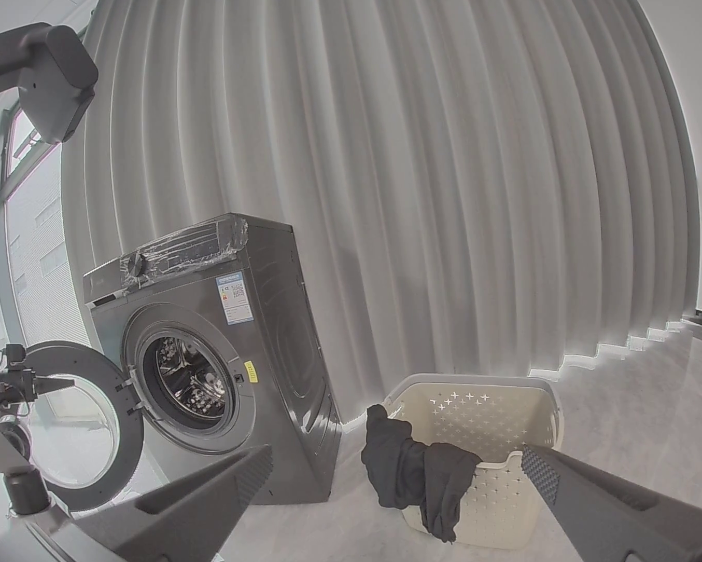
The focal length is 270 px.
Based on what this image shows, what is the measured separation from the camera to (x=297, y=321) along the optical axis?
83.5 centimetres

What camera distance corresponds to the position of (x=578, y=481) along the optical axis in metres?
0.047

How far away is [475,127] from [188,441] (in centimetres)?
143.9

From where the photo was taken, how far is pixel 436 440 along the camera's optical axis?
67.1cm

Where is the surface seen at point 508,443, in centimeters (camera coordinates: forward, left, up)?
(54.3, -39.9, -42.0)

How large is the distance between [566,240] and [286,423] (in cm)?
123.6

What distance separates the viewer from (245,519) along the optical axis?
63.7 centimetres

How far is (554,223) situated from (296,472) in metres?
1.259

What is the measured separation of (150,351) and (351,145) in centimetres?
92.0

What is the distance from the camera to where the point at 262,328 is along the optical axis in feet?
1.978

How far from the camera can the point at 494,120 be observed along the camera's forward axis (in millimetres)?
865

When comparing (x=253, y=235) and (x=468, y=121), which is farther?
(x=468, y=121)

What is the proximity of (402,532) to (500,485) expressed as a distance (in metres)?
0.354

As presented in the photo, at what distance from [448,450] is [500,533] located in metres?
0.269

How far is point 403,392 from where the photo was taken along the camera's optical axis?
0.634 m

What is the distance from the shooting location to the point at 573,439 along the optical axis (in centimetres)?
58.6

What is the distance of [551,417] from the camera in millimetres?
413

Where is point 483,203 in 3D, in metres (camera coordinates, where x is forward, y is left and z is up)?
(0.925, -0.487, 0.303)

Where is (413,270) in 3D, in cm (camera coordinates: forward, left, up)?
(98.3, -23.0, 4.3)

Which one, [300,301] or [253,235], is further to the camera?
[300,301]

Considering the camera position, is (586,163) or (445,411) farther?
(586,163)
